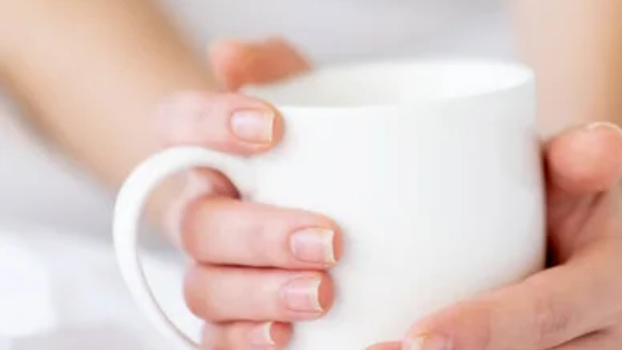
Tip to tip, the white ceramic mug @ (x=387, y=203) measures about 127 mm.
The range from the camera to the white ceramic mug @ (x=387, y=203) is 591 mm.
